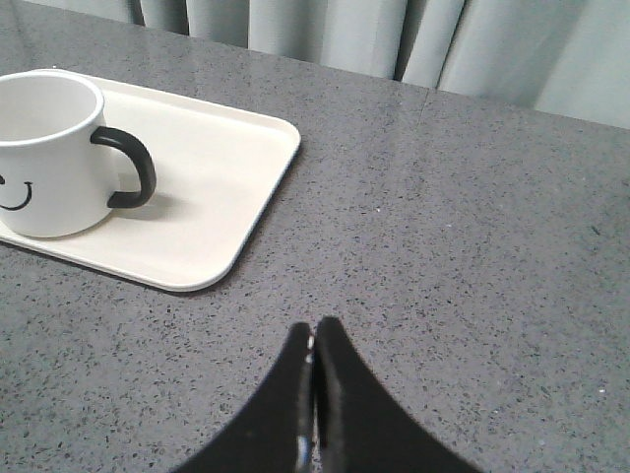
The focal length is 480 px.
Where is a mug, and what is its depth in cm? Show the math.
Position in the image: (60, 182)
Endpoints: (78, 75), (78, 231)
Apparent size = 231 - 75 = 156 px
Real size ≈ 11.1 cm
Distance from the camera = focal length · real size / apparent size = 480 · 11.1 / 156 = 34.2 cm
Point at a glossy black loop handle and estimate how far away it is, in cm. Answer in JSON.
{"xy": [116, 138], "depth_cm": 32.3}
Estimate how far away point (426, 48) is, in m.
0.54
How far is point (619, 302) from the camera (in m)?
0.35
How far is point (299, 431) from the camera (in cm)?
7.0
